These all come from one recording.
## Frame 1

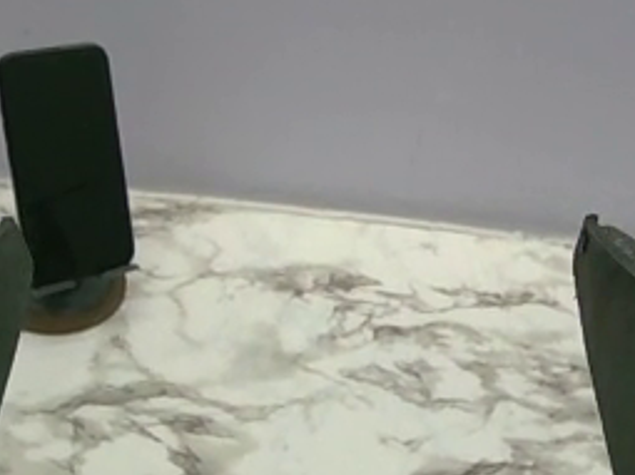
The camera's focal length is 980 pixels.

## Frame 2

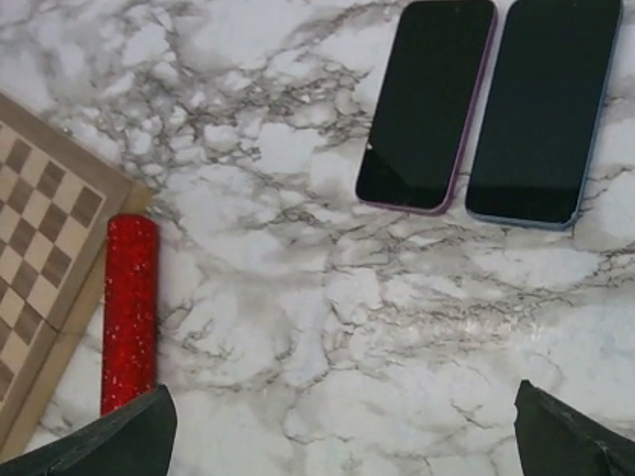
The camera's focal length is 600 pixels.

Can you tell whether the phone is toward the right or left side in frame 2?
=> Right.
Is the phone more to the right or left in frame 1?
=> Left.
